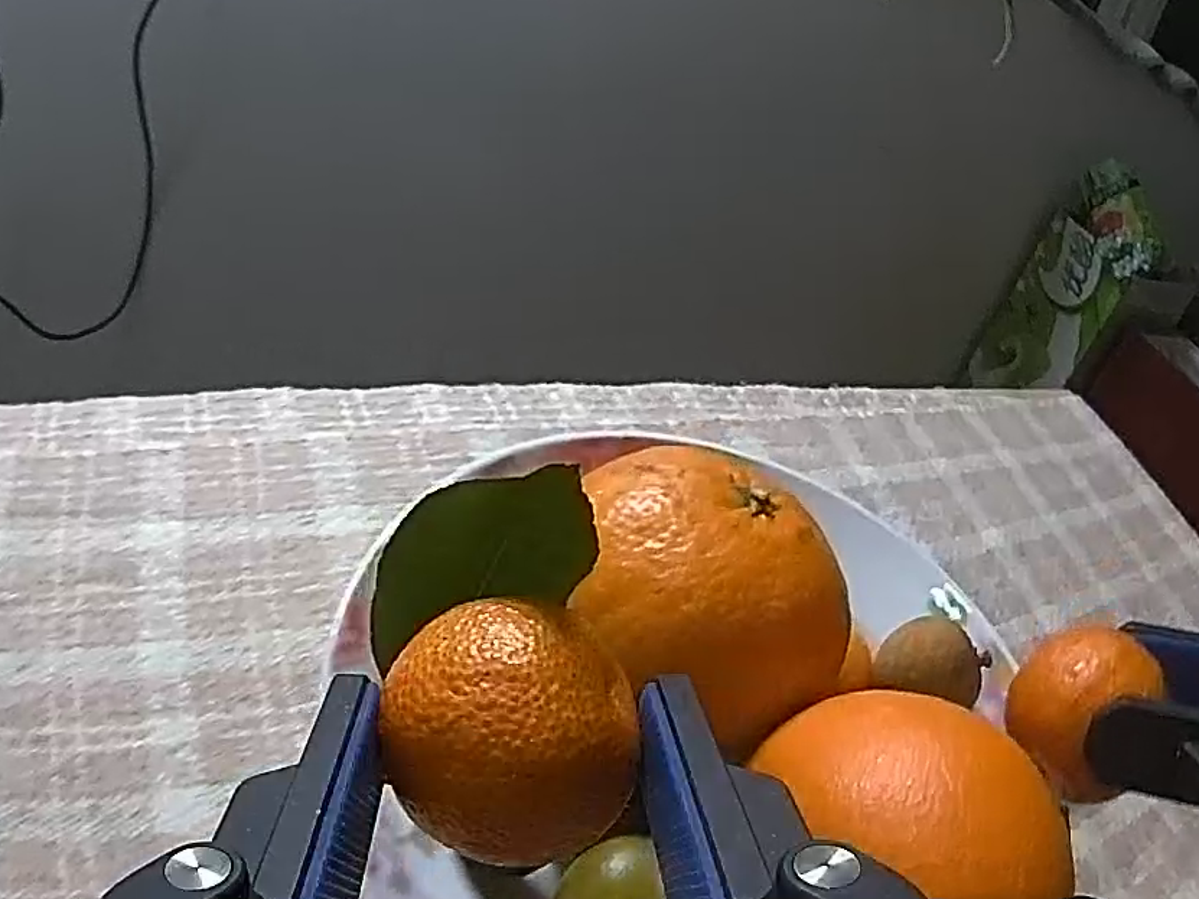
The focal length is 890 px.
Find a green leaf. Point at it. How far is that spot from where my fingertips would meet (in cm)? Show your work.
Where the fingertips would meet: at (510, 701), depth: about 13.1 cm
Green leaf: at (485, 537), depth: about 12.2 cm
Ahead = object depth - fingertip depth = 12.2 - 13.1 = -0.9 cm
Right of the fingertips: about -0.3 cm
Down from the fingertips: about -2.6 cm
Distance = sqrt(ahead^2 + right^2 + down^2) = sqrt((-0.9)^2 + (-0.3)^2 + (-2.6)^2) = 2.8 cm
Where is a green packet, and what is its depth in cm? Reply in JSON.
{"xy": [1103, 244], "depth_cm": 70.3}
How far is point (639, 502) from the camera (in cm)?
17.8
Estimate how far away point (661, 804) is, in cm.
10.0
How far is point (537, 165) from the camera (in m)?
0.555
